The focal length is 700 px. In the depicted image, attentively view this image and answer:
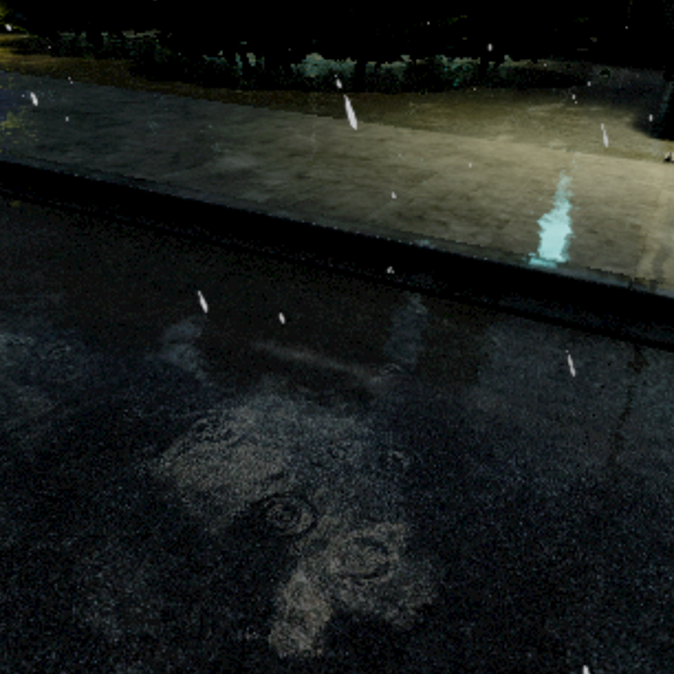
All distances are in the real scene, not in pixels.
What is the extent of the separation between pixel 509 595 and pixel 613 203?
6024mm

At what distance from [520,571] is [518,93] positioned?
52.4 feet

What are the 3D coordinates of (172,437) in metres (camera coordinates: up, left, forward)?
(-0.56, 0.94, 4.23)

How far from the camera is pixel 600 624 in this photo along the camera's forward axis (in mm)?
3124

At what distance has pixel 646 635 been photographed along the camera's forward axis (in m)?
3.08

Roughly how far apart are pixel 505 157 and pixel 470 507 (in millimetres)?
7313

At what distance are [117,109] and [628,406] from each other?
1022 centimetres

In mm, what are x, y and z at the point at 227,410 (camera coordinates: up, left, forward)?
(-437, 666, 4491)

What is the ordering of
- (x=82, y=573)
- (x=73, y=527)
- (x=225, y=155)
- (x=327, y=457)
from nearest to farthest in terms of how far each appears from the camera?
(x=82, y=573) → (x=73, y=527) → (x=327, y=457) → (x=225, y=155)

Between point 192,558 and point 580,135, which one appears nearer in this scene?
point 192,558

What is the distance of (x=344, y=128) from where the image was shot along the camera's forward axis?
11.3 m

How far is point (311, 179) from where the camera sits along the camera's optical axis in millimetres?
8421

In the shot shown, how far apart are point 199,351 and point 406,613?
2.61m

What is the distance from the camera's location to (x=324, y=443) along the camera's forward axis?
4.22 meters

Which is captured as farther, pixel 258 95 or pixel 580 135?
pixel 258 95

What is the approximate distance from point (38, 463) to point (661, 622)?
3212 millimetres

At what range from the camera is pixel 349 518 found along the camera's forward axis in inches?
144

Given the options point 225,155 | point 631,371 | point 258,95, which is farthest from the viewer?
point 258,95

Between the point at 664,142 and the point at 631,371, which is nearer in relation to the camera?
the point at 631,371

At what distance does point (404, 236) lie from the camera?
6.63 meters

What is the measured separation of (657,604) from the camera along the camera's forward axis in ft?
10.6

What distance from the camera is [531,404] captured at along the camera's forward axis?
465cm

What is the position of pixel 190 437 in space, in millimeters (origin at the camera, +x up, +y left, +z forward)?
(-564, 844, 4240)
